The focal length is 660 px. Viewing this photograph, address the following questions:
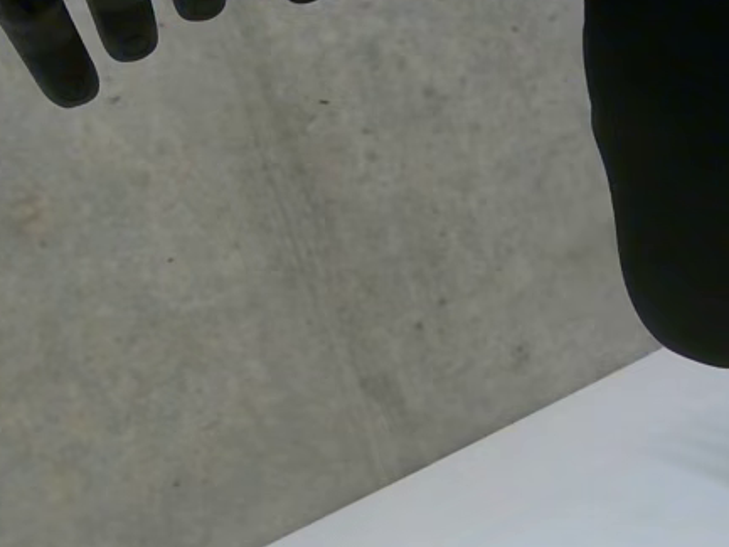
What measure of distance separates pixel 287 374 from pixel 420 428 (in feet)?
0.56

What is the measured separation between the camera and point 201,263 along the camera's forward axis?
26.61 inches

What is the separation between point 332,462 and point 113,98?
0.45 m

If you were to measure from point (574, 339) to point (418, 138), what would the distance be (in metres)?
0.32

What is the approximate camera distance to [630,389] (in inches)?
31.27

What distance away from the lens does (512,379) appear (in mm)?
806

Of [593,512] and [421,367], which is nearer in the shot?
[593,512]

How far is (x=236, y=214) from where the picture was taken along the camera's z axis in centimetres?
68.8

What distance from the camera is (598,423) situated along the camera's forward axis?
74.2cm

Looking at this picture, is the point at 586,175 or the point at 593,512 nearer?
the point at 593,512

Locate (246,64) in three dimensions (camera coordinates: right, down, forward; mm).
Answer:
(-125, -222, 689)

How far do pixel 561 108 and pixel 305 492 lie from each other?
547 mm

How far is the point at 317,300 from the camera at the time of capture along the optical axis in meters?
0.72

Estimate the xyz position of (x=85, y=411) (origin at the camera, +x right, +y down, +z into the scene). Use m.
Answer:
(-0.275, 0.136, 0.640)

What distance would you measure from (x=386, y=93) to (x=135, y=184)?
11.59 inches

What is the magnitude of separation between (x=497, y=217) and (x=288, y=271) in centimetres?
26.2

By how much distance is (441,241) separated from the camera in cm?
77.1

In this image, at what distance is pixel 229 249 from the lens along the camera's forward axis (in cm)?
68.6

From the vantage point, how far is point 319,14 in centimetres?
71.6

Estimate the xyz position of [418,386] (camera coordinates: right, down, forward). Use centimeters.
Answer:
(6.1, 12.8, 76.4)
